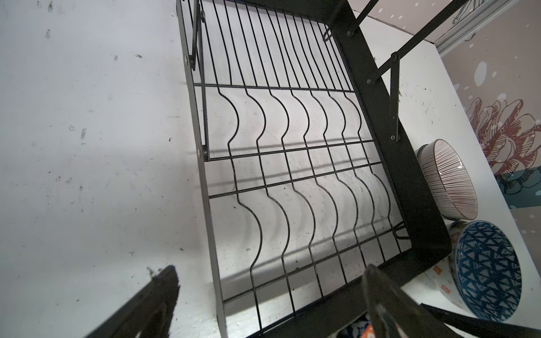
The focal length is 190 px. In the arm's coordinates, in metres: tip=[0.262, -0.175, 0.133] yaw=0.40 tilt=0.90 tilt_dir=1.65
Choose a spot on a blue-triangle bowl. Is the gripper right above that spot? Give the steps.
Blue-triangle bowl: at (489, 272)
Going straight down, the gripper lands at: (224, 259)
Error right in the picture: about 0.382 m
Error up in the picture: about -0.025 m
Picture right, in the arm's axes = (cos(yaw), sin(yaw)) = (cos(0.40), sin(0.40)) = (0.921, 0.389)
Picture up, in the arm's axes = (-sin(yaw), cos(yaw)) = (-0.389, 0.921)
Move = error right * picture right + error up * picture up = 0.382 * (0.921, 0.389) + (-0.025) * (-0.389, 0.921) = (0.362, 0.126) m
Target = tip + move = (0.262, -0.175) + (0.362, 0.126) = (0.624, -0.049) m
Distance to move = sqrt(0.362^2 + 0.126^2) = 0.383 m
Lined up (within 0.02 m)? 0.383 >= 0.02, so no
